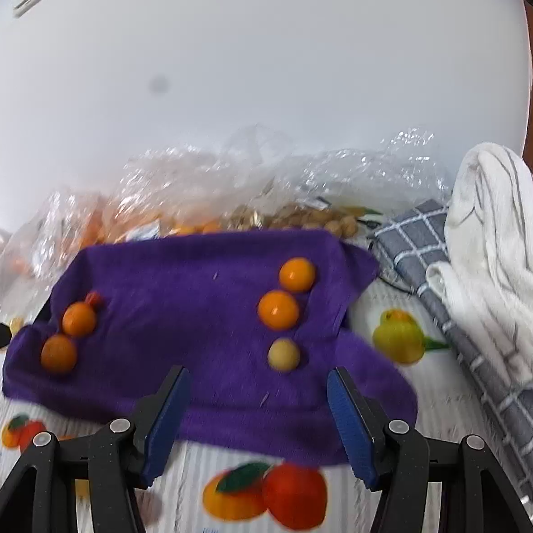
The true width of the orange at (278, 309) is 3.5 centimetres.
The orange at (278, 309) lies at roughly 23.1 centimetres from the camera.
